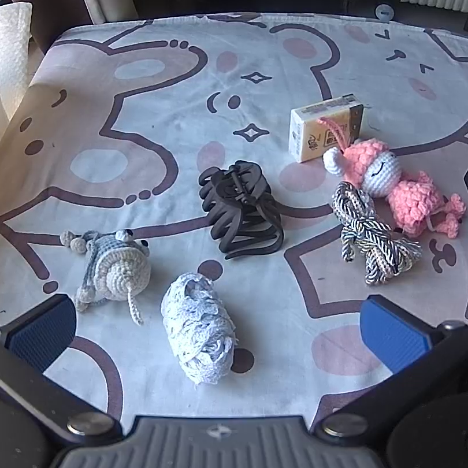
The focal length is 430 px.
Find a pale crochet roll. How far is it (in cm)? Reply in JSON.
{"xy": [199, 329], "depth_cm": 29.7}
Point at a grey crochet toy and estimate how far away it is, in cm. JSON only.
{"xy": [115, 268], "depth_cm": 32.0}
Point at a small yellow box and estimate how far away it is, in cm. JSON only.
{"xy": [326, 126], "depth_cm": 41.0}
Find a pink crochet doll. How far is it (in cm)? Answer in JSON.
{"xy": [404, 187], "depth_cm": 37.4}
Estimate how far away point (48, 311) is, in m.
0.12
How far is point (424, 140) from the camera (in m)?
0.46
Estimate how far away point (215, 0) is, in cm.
87.5
